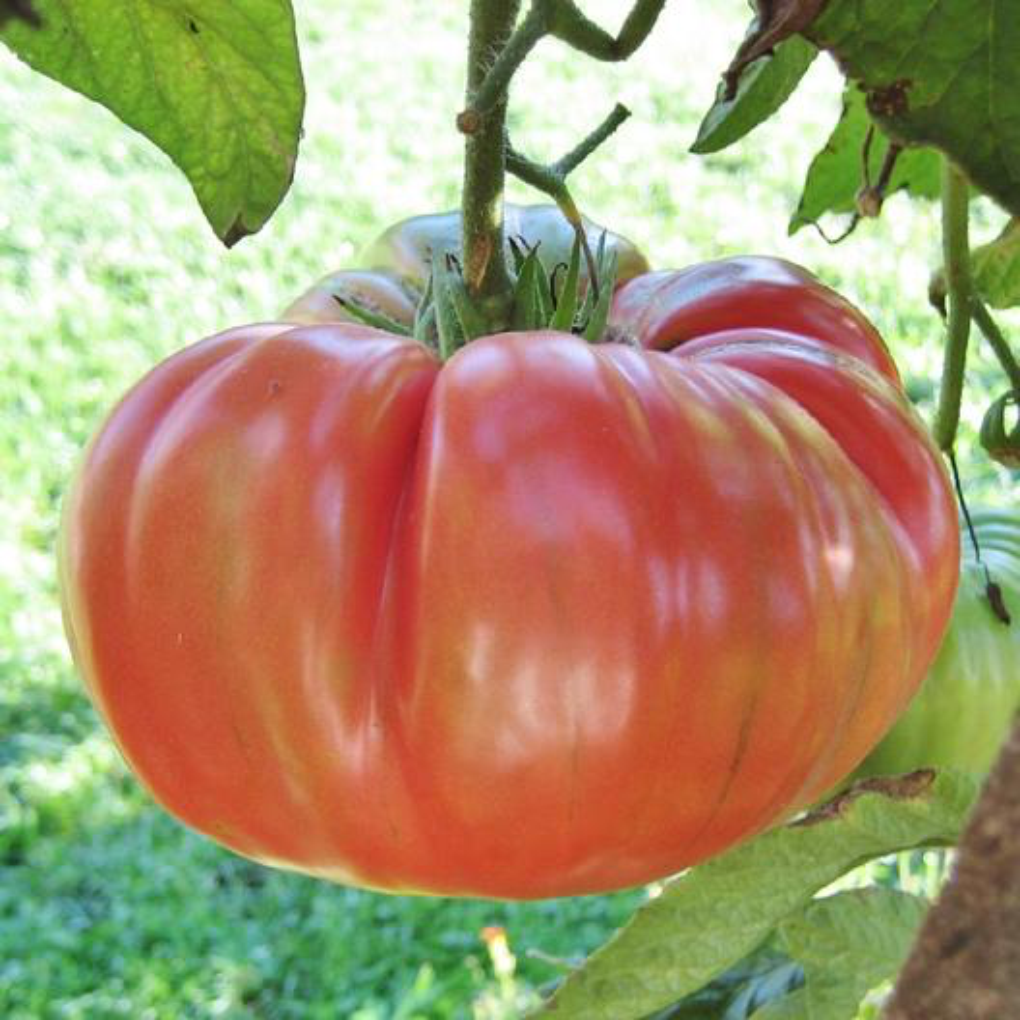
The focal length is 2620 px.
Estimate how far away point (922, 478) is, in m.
0.355
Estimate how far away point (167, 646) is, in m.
0.330
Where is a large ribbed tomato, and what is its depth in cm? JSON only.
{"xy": [510, 584], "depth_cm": 31.8}
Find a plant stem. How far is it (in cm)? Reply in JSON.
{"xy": [957, 300], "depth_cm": 42.2}
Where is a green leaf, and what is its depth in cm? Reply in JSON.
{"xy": [849, 167], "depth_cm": 46.0}
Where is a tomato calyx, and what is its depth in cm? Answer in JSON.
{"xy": [528, 308], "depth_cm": 36.4}
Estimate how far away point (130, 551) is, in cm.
33.3
